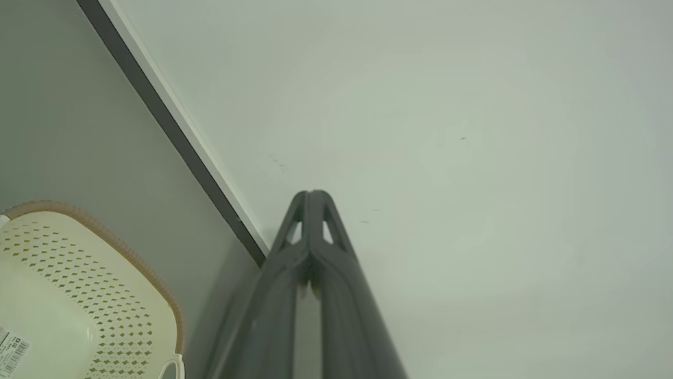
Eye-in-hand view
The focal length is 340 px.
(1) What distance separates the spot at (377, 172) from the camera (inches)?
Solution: 28.8
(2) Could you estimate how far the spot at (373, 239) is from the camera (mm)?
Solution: 849
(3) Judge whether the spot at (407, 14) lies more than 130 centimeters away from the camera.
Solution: no
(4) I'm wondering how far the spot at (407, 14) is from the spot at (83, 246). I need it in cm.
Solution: 58.1
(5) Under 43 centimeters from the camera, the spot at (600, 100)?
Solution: no
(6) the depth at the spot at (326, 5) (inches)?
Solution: 21.5
